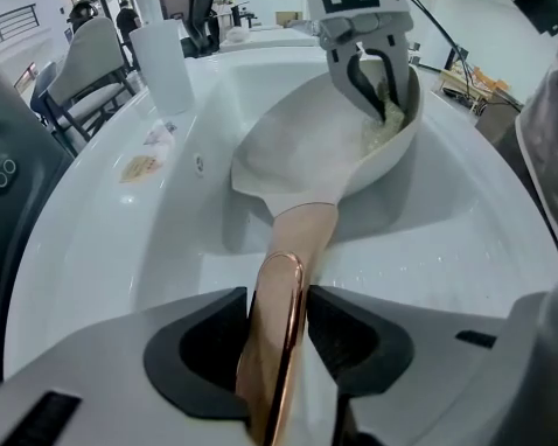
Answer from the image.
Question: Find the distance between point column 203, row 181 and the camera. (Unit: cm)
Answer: 18.7cm

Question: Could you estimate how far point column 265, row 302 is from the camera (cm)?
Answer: 9.1cm

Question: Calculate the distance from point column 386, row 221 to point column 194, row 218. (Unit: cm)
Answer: 22.3cm

